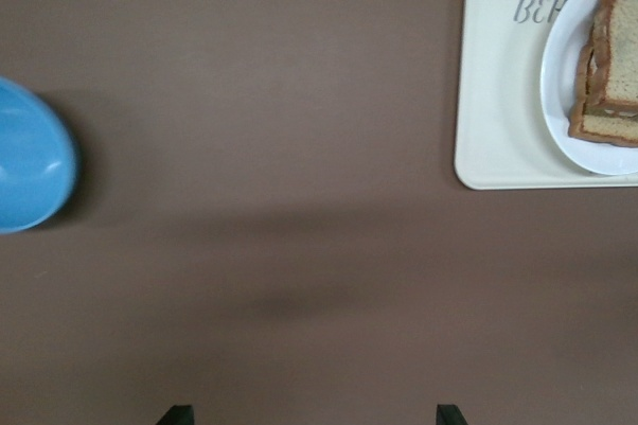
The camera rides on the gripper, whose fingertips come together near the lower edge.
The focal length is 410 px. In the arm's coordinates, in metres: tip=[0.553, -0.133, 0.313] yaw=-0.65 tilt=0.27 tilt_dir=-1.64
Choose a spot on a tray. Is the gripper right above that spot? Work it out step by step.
Tray: at (507, 151)
Going straight down, the gripper lands at: (290, 228)
Error right in the picture ~ 0.257 m
Error up in the picture ~ 0.078 m
Picture right, in the arm's axes = (cos(yaw), sin(yaw)) = (cos(-0.65), sin(-0.65)) = (0.796, -0.605)
Picture up, in the arm's axes = (-sin(yaw), cos(yaw)) = (0.605, 0.796)
Move = error right * picture right + error up * picture up = 0.257 * (0.796, -0.605) + 0.078 * (0.605, 0.796) = (0.252, -0.093) m
Target = tip + move = (0.553, -0.133) + (0.252, -0.093) = (0.805, -0.226) m
Distance to move = sqrt(0.252**2 + (-0.093)**2) = 0.269 m
Lined up (within 0.02 m)? 0.269 >= 0.02, so no
